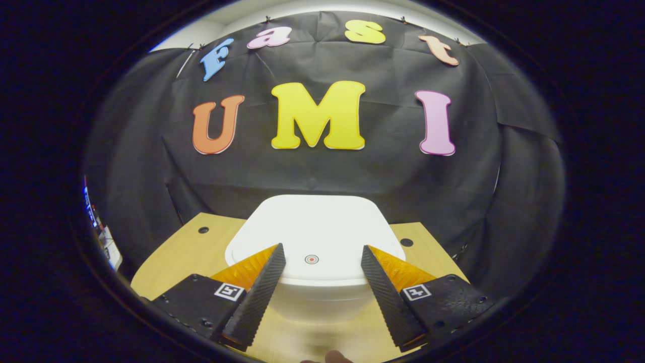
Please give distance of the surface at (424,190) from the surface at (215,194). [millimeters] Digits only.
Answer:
936
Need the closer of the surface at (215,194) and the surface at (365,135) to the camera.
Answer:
surface at (365,135)
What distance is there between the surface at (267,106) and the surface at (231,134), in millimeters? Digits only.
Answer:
205
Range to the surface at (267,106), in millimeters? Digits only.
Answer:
524
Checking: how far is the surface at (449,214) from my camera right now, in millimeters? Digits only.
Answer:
582
